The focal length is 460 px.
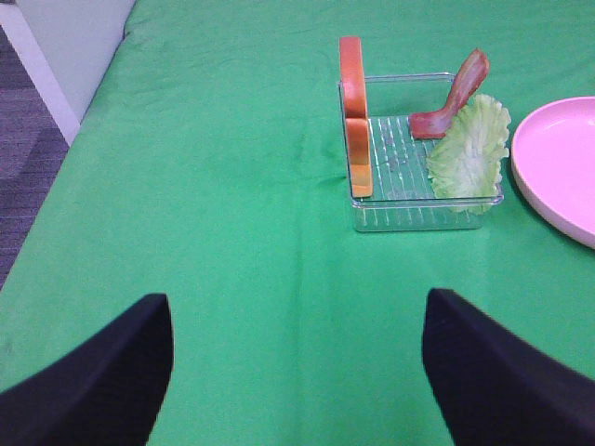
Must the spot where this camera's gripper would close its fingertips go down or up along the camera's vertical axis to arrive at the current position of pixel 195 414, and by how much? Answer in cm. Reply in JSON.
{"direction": "down", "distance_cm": 12.5}

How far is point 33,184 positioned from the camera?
4.873ft

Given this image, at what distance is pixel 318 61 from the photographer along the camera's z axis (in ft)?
2.08

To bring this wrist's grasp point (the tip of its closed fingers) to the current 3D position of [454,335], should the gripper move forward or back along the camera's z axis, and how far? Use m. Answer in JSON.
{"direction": "back", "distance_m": 0.019}

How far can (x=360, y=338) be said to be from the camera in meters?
0.37

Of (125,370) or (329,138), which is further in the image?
(329,138)

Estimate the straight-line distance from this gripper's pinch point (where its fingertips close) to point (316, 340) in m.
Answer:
0.27

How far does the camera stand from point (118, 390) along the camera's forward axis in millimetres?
87

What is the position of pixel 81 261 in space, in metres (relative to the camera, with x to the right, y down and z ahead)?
(-0.201, 0.055, 0.434)

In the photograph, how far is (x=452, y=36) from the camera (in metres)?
0.66

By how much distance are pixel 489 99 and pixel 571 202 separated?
128mm

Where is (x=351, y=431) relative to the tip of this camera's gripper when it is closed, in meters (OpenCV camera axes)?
(0.040, 0.131, 0.208)

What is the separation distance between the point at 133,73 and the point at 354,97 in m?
0.37

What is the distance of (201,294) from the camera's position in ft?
1.33

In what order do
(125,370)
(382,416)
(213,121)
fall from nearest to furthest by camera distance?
(125,370)
(382,416)
(213,121)

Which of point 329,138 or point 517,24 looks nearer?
point 329,138

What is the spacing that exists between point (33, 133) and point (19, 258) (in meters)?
1.42

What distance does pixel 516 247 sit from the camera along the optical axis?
1.388 feet

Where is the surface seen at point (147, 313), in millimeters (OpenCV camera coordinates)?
(-33, 25, 102)

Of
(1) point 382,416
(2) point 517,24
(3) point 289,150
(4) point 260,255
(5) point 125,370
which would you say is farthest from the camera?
(2) point 517,24

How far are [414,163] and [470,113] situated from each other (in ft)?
0.25

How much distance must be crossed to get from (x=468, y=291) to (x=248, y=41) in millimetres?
473

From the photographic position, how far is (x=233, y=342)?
37.6 cm

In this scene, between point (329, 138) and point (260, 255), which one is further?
point (329, 138)

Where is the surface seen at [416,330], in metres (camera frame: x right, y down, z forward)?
(0.098, 0.104, 0.375)

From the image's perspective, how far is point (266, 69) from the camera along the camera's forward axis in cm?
62.8

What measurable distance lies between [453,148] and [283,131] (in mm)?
192
